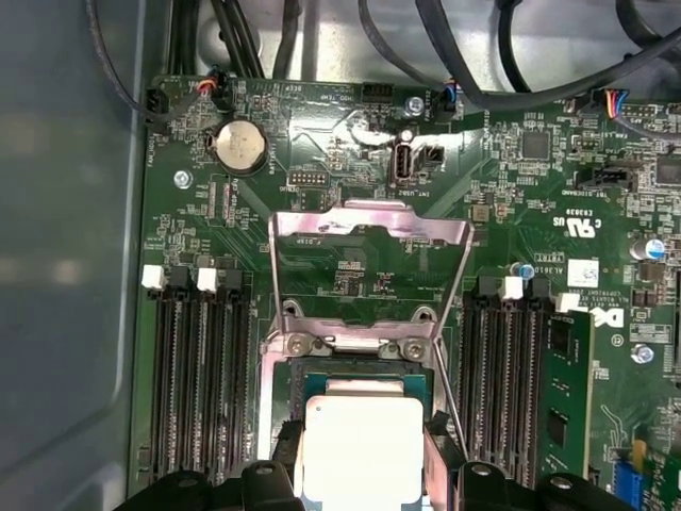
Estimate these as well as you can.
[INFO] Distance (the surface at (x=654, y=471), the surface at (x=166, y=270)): 0.205 m
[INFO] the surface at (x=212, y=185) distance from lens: 0.174 m
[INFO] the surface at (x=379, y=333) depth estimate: 0.170 m
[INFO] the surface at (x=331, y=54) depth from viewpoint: 0.190 m
